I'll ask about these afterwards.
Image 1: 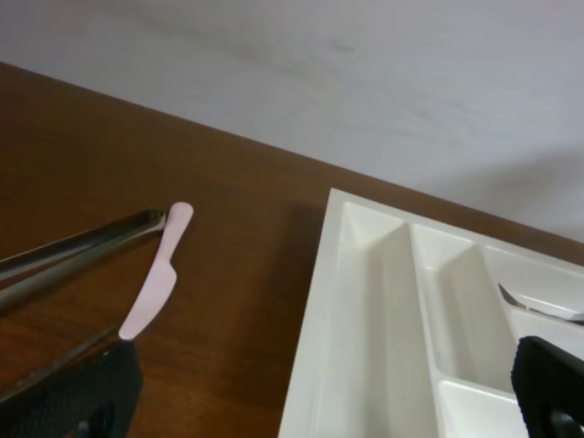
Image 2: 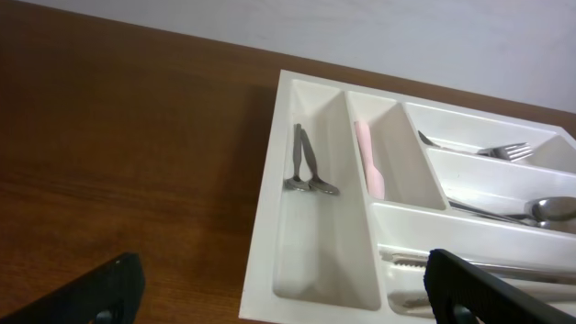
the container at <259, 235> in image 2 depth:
21.2 cm.
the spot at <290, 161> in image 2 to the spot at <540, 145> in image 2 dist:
39.1 cm.
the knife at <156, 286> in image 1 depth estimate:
32.8 cm.
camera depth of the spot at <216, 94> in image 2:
43.5 cm.
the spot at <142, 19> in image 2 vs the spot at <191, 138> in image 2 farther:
The spot at <142, 19> in image 2.
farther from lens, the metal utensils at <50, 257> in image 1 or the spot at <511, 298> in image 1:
The spot at <511, 298> in image 1.
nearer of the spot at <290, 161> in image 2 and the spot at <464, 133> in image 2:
The spot at <290, 161> in image 2.
